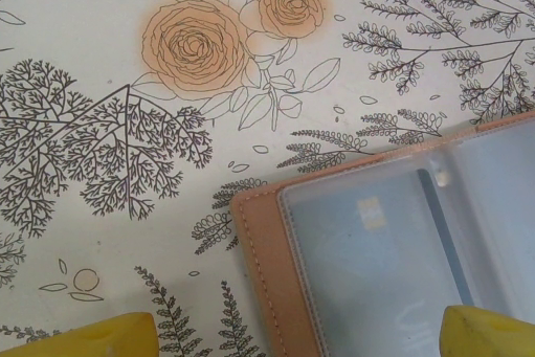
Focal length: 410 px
[INFO] TCP line-up move for the brown cover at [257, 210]: 1.3 cm left, 0.4 cm up
[INFO] finger-to-card holder at [498, 219] gap: 9.6 cm
[INFO] camera depth of the brown cover: 13.6 cm
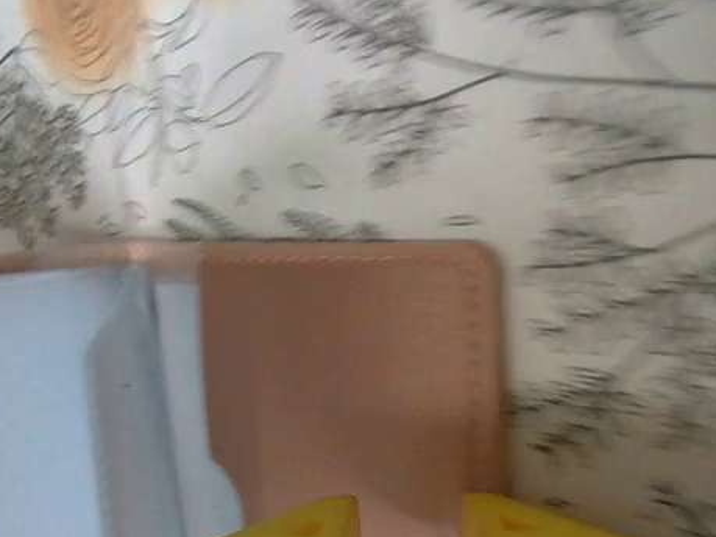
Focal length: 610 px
[INFO] TCP line-up move for the brown cover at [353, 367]: 1.0 cm left, 1.6 cm up
[INFO] camera depth of the brown cover: 10.4 cm
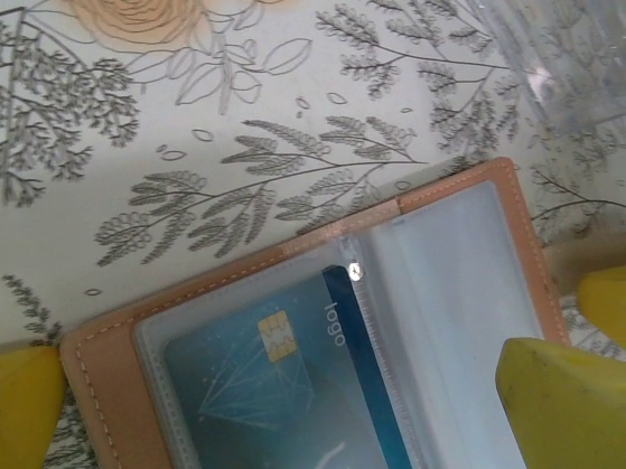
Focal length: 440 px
[INFO] camera depth of the blue credit card: 11.3 cm
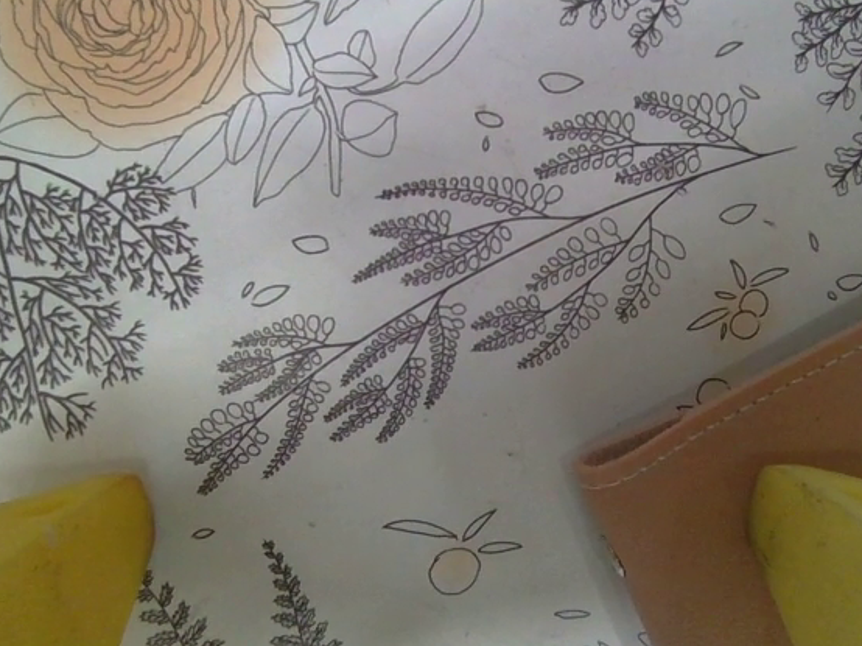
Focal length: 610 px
[INFO] camera depth of the card holder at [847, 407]: 9.3 cm
